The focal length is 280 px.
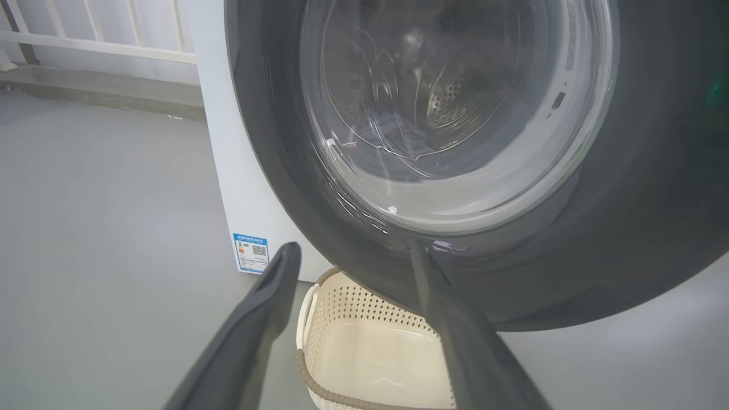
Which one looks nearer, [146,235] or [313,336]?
[313,336]

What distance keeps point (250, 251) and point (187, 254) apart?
19.7 centimetres

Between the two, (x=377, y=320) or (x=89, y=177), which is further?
(x=89, y=177)

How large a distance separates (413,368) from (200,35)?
1.982ft

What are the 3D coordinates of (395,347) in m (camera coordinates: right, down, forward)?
(0.054, 0.283, 0.527)

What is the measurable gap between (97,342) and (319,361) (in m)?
0.380

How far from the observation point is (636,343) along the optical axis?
0.583 m

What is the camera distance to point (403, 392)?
46.3 cm

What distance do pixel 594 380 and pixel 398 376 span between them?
0.373 m

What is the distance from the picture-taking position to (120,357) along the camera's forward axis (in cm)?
43.5

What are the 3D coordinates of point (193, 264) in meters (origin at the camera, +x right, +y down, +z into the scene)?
(-0.381, 0.146, 0.604)

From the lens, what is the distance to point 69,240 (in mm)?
592

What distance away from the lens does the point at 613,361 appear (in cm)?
54.2

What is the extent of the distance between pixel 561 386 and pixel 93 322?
85.0 cm

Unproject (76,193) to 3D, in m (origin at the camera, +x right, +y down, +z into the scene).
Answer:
(-0.775, -0.013, 0.705)

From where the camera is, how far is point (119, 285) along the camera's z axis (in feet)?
1.753

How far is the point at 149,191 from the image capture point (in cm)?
76.2

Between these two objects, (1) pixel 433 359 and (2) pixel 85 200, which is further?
(2) pixel 85 200

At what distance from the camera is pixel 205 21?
1.055 ft

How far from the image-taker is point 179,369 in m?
0.436

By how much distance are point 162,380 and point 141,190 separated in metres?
0.551
